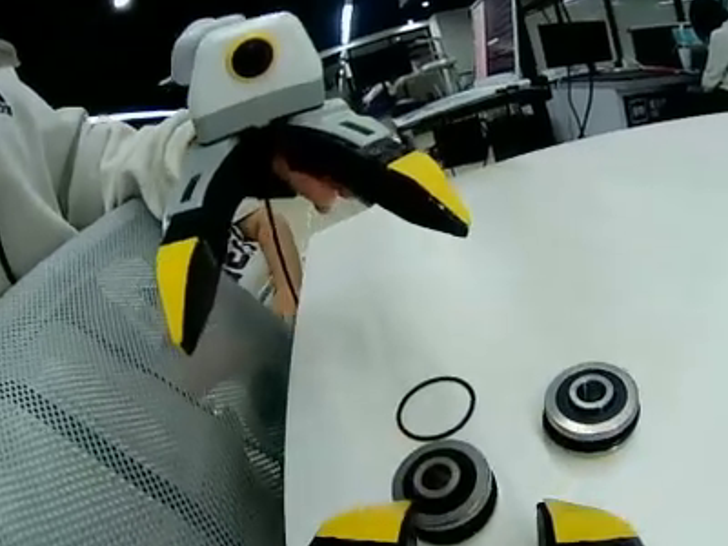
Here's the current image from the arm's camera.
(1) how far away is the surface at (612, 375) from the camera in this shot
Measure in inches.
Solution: Its depth is about 5.3 inches.
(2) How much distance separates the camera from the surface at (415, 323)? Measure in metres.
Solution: I'd say 0.270 metres.
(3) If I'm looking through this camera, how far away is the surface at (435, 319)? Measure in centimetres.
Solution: 26.3 centimetres or so.
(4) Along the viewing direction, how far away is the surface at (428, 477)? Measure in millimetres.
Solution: Estimated at 135 millimetres.
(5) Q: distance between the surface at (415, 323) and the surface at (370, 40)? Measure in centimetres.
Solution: Roughly 451.8 centimetres.
